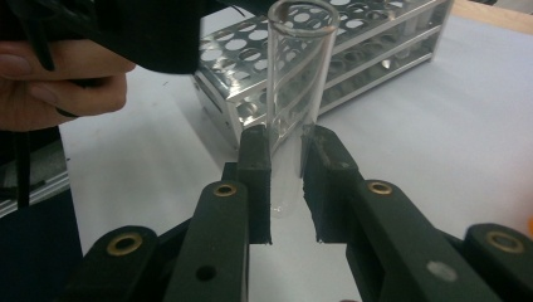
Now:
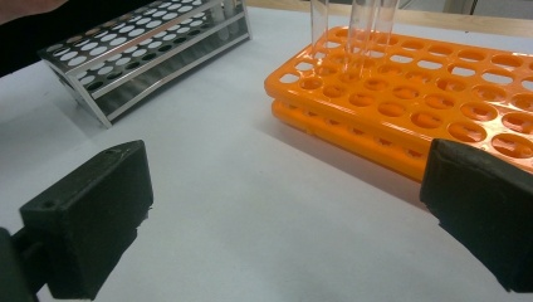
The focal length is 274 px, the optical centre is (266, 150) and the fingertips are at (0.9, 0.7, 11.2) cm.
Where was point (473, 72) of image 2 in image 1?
out of view
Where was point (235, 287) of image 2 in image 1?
out of view
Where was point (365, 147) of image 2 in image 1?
out of view
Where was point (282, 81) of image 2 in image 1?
out of view
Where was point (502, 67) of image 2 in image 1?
out of view
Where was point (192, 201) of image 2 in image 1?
out of view
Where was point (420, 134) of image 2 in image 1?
out of view
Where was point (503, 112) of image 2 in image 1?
out of view
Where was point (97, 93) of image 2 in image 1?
[247, 126]
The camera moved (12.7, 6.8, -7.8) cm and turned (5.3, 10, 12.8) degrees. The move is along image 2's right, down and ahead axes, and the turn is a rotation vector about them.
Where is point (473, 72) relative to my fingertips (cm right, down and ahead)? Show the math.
In image 1: out of view, so can't triangulate
Estimated depth ~ 20.7 cm
Right of the camera ~ 15.8 cm
Down from the camera ~ -6.0 cm
Offset = (right, down, depth) - fingertips = (15.8, -6.0, 20.7) - (0.9, 0.7, 11.2) = (14.9, -6.7, 9.5) cm
Between the fingers? no
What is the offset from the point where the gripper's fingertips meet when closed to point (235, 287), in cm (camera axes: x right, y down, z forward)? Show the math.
In image 1: out of view, so can't triangulate
Estimated depth ~ 16.9 cm
Right of the camera = (x - centre x) * depth / focal length = (235 - 266) * 16.9 / 274 = -1.9 cm
Down from the camera = (y - centre y) * depth / focal length = (287 - 150) * 16.9 / 274 = 8.4 cm
Offset = (right, down, depth) - fingertips = (-1.9, 8.4, 16.9) - (0.9, 0.7, 11.2) = (-2.8, 7.7, 5.7) cm
Between the fingers? no
